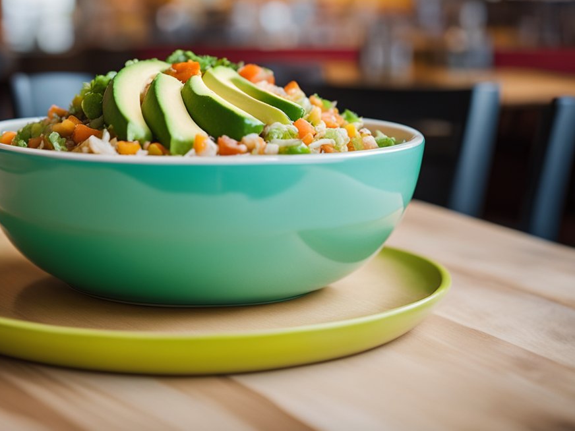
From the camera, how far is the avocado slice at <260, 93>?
57.4 centimetres

